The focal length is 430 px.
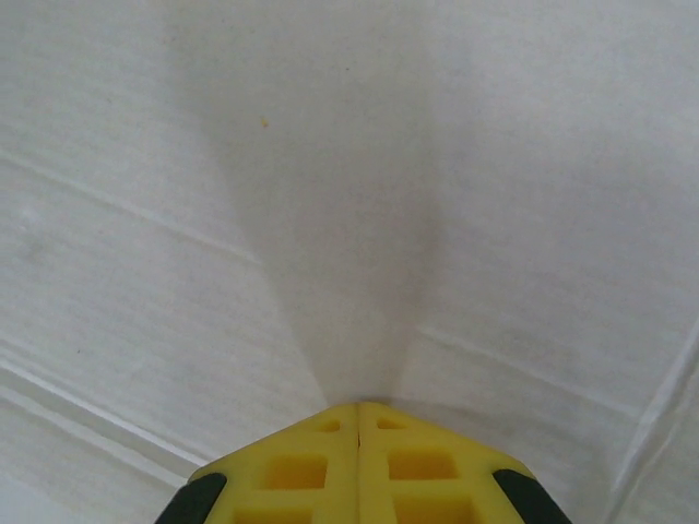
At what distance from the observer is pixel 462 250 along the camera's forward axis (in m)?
0.090

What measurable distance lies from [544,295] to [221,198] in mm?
74

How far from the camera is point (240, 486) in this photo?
0.197 ft

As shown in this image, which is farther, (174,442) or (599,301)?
(174,442)

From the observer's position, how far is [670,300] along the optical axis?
83 millimetres

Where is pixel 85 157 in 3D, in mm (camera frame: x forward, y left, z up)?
(105, 67, 26)

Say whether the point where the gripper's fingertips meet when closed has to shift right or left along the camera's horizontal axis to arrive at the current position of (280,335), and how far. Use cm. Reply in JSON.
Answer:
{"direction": "left", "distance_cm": 1.8}

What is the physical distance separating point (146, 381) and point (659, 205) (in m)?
0.121

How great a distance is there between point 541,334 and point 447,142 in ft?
0.146

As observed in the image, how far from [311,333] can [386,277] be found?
2.1 cm

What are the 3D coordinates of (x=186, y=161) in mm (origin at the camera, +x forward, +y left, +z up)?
(100, 39, 24)

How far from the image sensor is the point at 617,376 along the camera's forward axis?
0.282 feet

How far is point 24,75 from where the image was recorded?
10.7 centimetres

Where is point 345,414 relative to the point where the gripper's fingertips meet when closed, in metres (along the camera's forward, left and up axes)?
(-0.009, 0.003, 0.006)

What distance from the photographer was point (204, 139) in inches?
3.90

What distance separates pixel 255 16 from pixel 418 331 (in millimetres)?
79

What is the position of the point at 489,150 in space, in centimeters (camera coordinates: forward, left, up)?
(8.8, -2.8, 2.3)

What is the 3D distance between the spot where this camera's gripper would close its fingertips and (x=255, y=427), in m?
0.026

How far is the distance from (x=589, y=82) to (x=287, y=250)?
0.233 ft

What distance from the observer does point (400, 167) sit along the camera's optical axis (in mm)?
91

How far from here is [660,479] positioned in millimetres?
86

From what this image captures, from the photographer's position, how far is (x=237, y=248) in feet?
0.326

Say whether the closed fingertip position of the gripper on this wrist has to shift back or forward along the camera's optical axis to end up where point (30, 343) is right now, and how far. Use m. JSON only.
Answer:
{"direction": "forward", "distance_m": 0.019}

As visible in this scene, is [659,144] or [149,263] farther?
[149,263]
